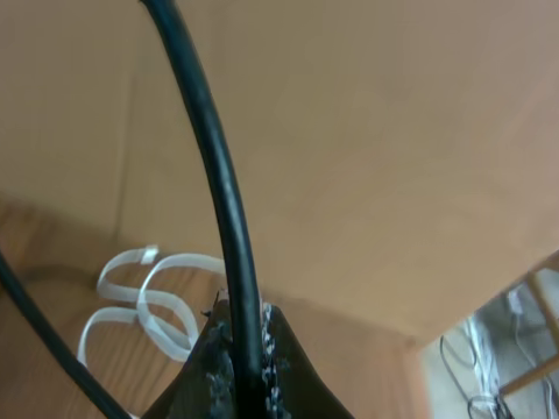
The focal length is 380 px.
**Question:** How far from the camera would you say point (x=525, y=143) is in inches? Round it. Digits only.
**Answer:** 12

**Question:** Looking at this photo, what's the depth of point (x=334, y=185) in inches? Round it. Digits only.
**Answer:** 13

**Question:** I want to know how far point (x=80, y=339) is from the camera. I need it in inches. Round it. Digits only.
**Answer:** 13

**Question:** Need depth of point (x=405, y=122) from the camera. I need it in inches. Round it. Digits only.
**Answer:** 12

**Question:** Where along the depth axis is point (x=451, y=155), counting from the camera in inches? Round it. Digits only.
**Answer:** 12

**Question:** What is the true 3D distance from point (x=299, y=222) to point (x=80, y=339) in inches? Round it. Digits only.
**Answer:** 9

